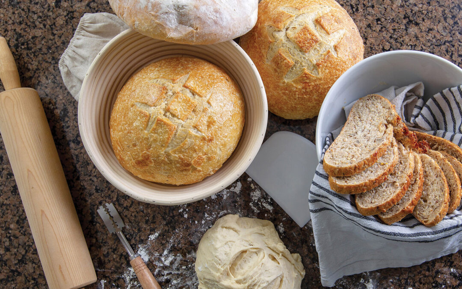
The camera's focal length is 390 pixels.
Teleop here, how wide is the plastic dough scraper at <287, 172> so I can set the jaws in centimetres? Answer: 9.1 centimeters
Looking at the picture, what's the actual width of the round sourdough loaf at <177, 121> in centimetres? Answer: 15.6 centimeters
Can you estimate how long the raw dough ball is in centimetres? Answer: 14.0 centimeters
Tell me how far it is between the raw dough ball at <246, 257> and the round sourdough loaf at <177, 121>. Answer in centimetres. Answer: 21.3 centimeters
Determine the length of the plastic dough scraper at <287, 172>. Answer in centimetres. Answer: 13.7 centimeters
